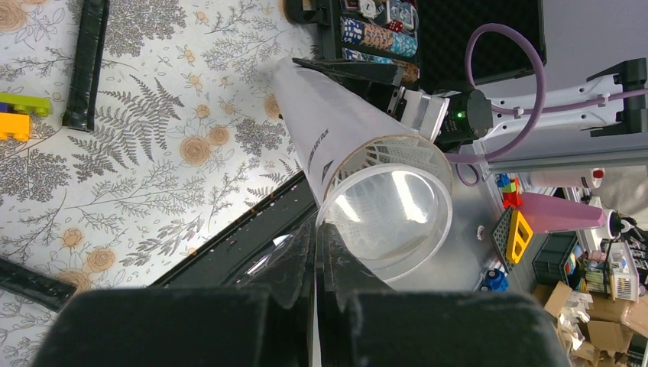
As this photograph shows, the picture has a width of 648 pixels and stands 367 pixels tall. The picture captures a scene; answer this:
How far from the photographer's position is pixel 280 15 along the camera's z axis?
0.54 meters

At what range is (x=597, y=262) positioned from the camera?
273.9 cm

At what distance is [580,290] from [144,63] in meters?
3.46

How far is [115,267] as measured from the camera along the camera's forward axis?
15.56 inches

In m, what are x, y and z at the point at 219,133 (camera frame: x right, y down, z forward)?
(-0.153, -0.077, 0.473)

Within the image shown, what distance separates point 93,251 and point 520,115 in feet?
1.86

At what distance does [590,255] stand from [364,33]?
3259 millimetres

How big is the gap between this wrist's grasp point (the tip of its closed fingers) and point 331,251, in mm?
48

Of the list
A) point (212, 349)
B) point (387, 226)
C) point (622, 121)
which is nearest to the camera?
point (212, 349)

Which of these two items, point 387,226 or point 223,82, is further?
point 223,82

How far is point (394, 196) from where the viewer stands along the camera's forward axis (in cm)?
15.9

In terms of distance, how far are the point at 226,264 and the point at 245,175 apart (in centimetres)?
13.2

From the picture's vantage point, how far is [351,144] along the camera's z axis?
144 millimetres

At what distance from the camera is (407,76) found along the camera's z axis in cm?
61.5

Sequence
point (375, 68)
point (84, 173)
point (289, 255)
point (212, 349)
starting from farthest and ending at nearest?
point (84, 173) > point (375, 68) > point (289, 255) > point (212, 349)

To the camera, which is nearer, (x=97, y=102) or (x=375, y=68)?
(x=375, y=68)

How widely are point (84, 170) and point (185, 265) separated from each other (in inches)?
6.57

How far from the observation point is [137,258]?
40.9 centimetres

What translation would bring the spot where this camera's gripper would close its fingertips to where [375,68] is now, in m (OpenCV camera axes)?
(0.056, -0.146, 0.204)

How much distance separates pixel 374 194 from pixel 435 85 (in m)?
0.56

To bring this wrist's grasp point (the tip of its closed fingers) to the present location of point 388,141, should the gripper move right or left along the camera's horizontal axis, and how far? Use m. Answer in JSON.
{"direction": "right", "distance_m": 0.031}

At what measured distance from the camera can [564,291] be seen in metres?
2.60

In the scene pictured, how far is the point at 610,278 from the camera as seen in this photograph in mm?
2624

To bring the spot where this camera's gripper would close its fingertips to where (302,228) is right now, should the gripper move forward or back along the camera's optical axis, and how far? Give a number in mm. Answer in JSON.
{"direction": "back", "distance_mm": 23}

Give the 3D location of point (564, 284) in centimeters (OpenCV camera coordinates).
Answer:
(193.5, 79.2, 263.4)

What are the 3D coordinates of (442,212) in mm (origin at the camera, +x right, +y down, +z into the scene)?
(55, 12, 154)

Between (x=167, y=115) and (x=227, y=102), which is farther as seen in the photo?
(x=227, y=102)
